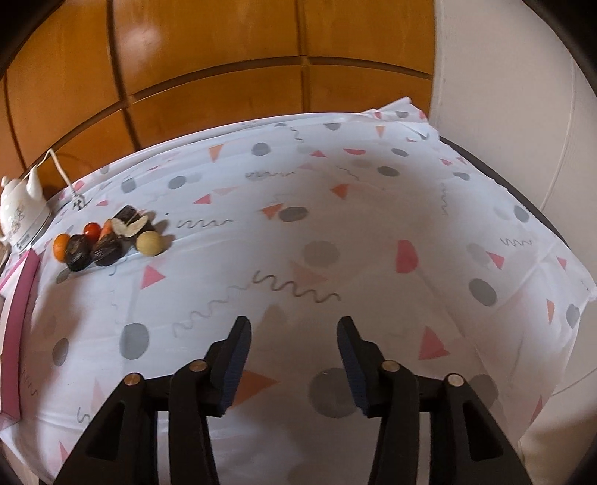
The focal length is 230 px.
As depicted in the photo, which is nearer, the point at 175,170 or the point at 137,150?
the point at 175,170

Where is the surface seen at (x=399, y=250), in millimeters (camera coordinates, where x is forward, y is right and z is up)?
(183, 91, 9)

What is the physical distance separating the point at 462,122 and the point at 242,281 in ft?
2.106

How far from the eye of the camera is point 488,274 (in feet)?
0.512

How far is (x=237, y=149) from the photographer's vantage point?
1.055ft

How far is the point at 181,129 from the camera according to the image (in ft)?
1.252

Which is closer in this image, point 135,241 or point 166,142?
point 135,241

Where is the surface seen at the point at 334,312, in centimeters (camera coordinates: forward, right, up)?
(14.8, 2.7, -3.4)

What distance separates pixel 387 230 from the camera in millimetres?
200

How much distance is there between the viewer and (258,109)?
40.2 centimetres

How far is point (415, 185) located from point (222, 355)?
11.43 inches

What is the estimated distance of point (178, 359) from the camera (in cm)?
12.7

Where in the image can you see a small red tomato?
[91, 230]

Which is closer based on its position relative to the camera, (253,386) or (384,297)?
(253,386)

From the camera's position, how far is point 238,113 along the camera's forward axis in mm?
397

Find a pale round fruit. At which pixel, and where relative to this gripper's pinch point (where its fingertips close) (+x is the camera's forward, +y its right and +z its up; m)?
(149,243), offset (0.058, -0.137, 0.052)

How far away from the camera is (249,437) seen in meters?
0.094

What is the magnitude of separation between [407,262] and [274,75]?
0.439m

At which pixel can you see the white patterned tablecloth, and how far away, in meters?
(336,231), 0.203 meters

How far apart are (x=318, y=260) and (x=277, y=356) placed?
0.274 feet
